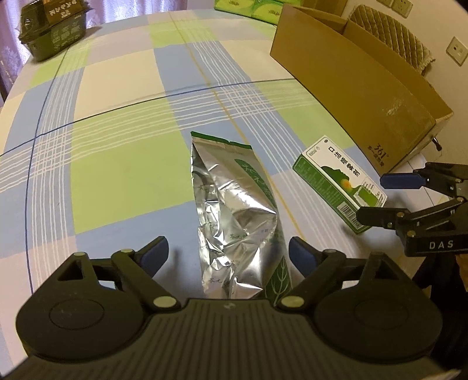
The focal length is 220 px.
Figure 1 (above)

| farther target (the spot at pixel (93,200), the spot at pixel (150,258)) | the spot at pixel (93,200) |
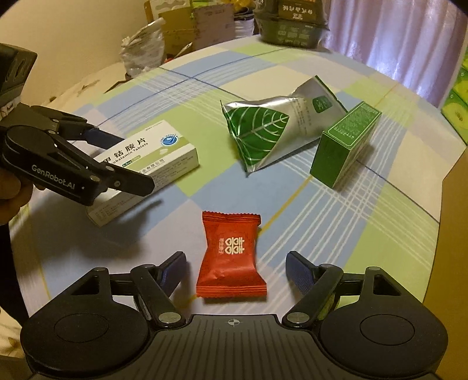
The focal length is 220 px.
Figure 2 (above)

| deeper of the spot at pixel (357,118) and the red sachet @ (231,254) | the spot at pixel (357,118) |
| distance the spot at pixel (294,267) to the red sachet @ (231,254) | 0.04 m |
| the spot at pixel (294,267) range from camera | 0.12 m |
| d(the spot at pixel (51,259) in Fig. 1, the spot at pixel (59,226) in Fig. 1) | 0.04 m |
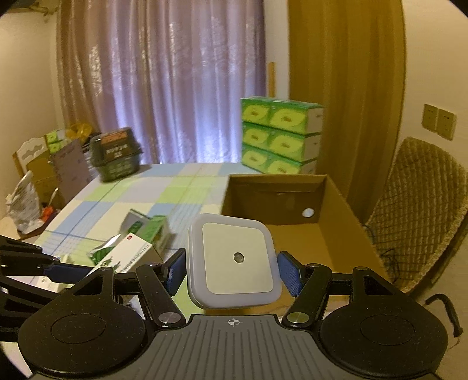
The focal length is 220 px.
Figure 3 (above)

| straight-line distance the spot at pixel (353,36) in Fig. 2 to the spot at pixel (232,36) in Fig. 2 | 0.79 m |
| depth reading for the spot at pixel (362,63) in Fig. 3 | 0.57 m |
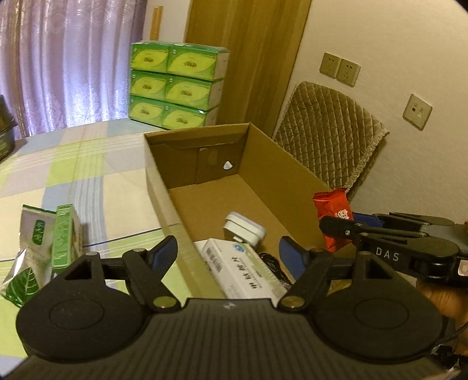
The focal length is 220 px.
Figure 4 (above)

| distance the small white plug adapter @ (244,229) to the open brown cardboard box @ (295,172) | 0.13 m |
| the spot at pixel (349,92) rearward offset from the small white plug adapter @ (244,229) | 0.34 m |
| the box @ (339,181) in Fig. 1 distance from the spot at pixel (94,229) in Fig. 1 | 0.26 m |
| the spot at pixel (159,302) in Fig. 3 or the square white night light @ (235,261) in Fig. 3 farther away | the square white night light @ (235,261) in Fig. 3 |
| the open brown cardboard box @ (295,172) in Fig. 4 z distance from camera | 0.35 m |
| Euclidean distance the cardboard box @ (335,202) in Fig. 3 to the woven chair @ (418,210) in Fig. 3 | 0.45 m |
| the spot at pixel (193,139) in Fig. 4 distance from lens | 0.37 m |
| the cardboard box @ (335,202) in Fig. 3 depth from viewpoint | 0.38 m |
